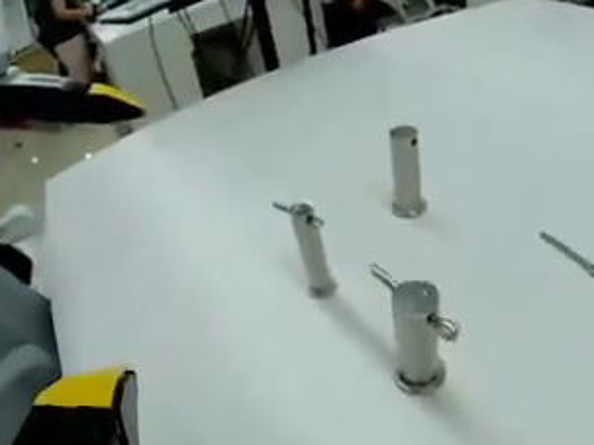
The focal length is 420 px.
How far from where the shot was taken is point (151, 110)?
6.916 feet

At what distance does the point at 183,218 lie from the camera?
1.173ft

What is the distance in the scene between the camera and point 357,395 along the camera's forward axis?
0.649 feet

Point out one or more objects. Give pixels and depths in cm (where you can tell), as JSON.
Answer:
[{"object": "fitted cotter pin", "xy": [383, 281]}, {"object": "loose thin metal cotter pin", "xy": [571, 253], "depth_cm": 22.6}, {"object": "bare grey metal pin", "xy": [406, 167], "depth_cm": 27.4}]

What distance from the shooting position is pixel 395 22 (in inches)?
89.92

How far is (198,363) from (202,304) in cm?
4.8

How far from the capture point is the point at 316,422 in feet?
0.624

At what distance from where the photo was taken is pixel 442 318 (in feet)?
0.497

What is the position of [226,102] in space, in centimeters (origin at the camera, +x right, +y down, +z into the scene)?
(-10.2, -16.6, 56.3)

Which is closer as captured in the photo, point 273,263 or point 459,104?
point 273,263

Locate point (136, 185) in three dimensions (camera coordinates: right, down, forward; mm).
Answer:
(-177, -38, 430)

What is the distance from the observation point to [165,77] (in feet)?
6.490

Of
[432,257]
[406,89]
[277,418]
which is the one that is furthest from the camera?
[406,89]

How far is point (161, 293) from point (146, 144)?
287 millimetres

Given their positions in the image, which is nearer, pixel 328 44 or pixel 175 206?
pixel 175 206

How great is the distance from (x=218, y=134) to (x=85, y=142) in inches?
115.27

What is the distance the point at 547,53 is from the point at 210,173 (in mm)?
523

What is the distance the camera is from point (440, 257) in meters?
0.257
